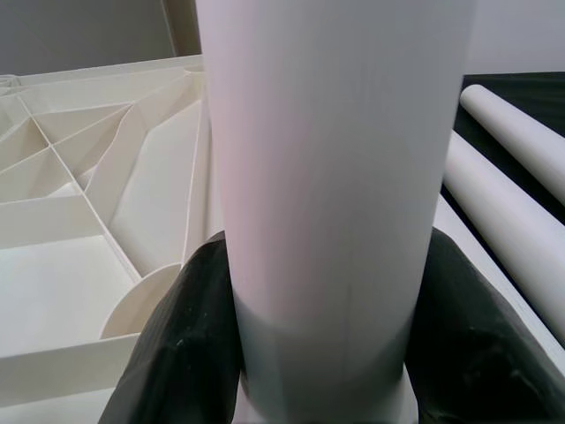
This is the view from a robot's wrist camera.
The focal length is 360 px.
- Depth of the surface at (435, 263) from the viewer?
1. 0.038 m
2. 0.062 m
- 2.
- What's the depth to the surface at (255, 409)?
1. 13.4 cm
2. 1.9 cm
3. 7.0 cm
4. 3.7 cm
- 3.
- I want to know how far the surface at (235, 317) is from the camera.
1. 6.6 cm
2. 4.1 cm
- 1.
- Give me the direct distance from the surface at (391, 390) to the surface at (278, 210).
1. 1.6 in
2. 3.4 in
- 1.
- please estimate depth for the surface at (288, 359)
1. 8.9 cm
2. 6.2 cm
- 2.
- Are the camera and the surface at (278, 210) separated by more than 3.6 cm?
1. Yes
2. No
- 1.
